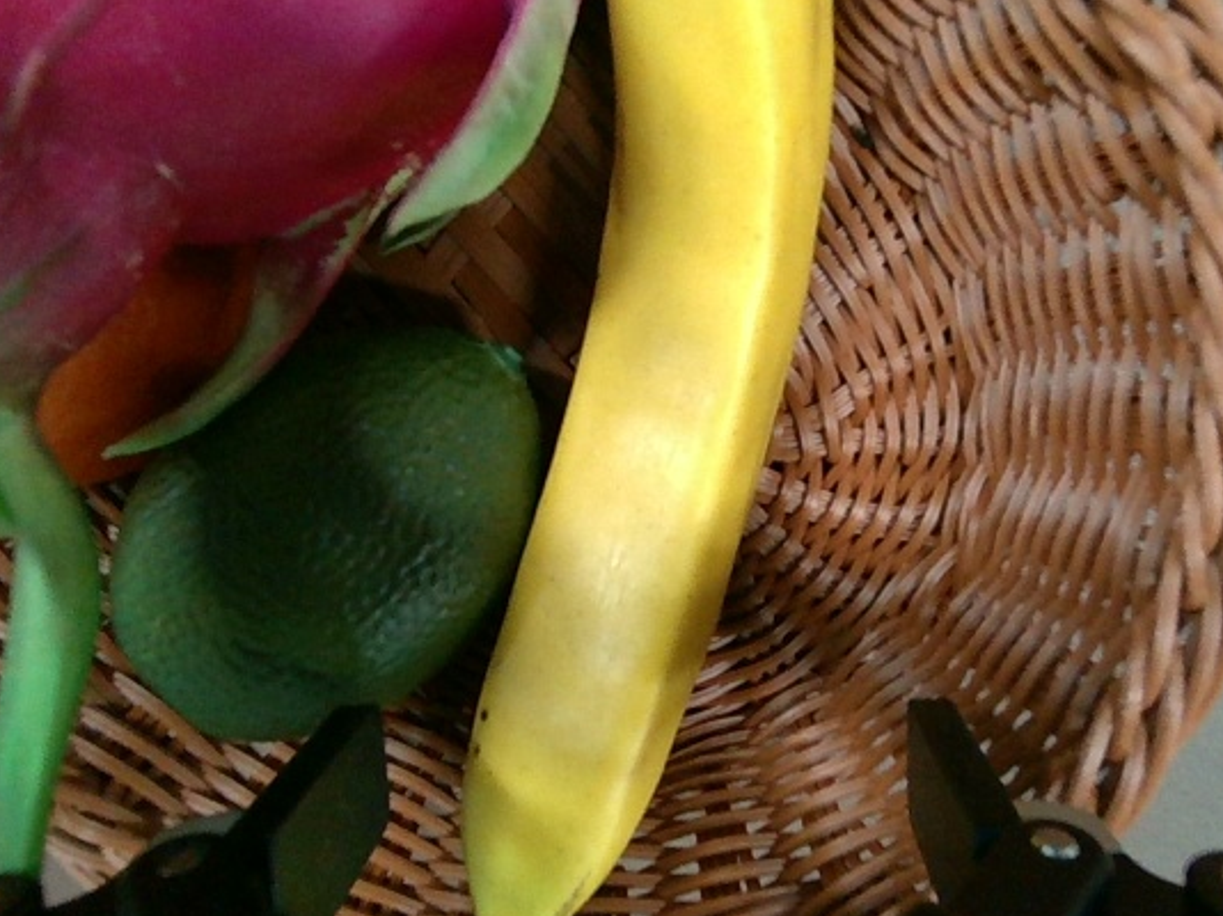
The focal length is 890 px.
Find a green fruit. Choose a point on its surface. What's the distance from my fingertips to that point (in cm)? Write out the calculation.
Where the fingertips would meet: at (648, 724), depth ~ 16.4 cm
Green fruit: at (321, 537), depth ~ 14.0 cm
Ahead = object depth - fingertip depth = 14.0 - 16.4 = -2.4 cm
Right of the fingertips ~ -5.0 cm
Down from the fingertips ~ -3.8 cm
Straight-line distance = sqrt(ahead**2 + right**2 + down**2) = sqrt((-2.4)**2 + (-5.0)**2 + (-3.8)**2) = 6.7 cm
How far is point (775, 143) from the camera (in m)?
0.140
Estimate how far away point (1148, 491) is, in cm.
13.9
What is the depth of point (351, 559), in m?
0.141
